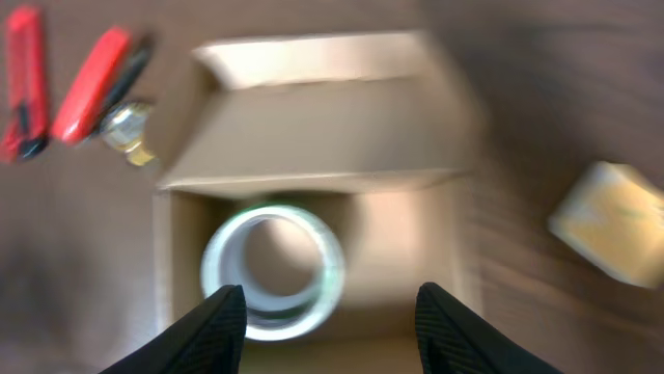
**Question:** the camera and the spot at pixel 549,182 less than 700 mm apart? Answer yes or no.
**Answer:** yes

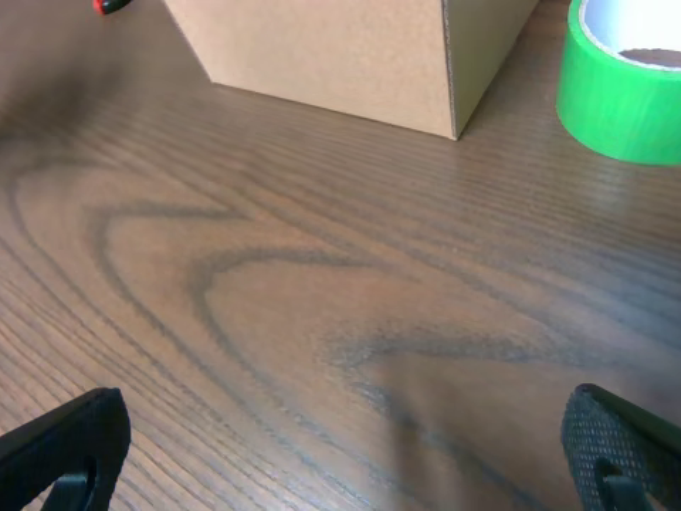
**Question:** the camera and the spot at pixel 314,325 less than 400 mm apart? Answer yes or no.
**Answer:** yes

